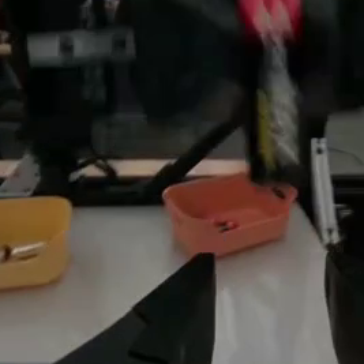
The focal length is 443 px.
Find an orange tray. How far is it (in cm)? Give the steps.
Pixel: (226, 213)
Opposite edges: (172, 227), (294, 196)
Size in pixels = √((294 − 172)² + (227 − 196)²) = 126 px
Actual size ≈ 15.9 cm
Depth = focal length × actual size / size in pixels = 443 × 15.9 / 126 = 55.9 cm
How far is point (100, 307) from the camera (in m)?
0.443
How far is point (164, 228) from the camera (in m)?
0.587
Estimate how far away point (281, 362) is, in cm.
38.9
